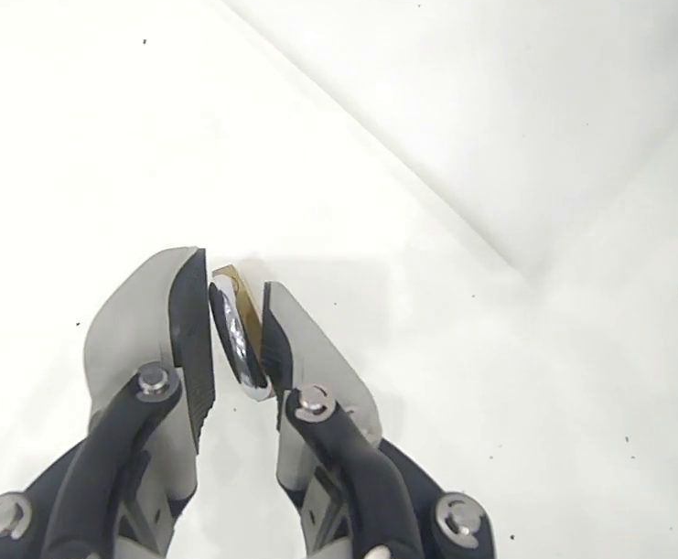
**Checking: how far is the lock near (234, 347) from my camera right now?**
About 105 millimetres

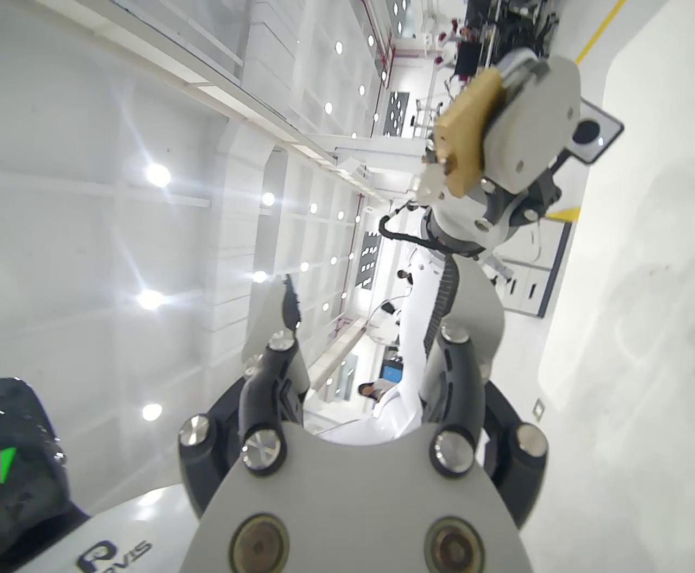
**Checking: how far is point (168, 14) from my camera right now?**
About 2681 millimetres

